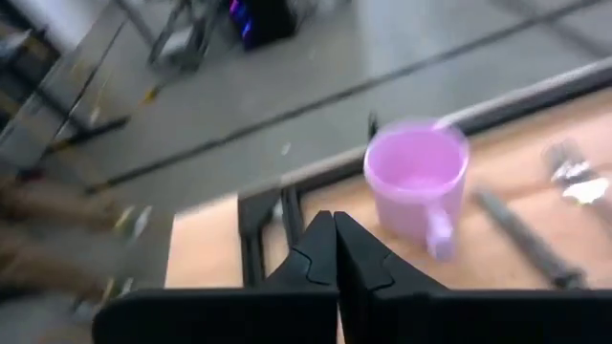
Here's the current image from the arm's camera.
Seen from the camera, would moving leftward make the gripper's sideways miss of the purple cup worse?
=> yes
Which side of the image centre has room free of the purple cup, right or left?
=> left
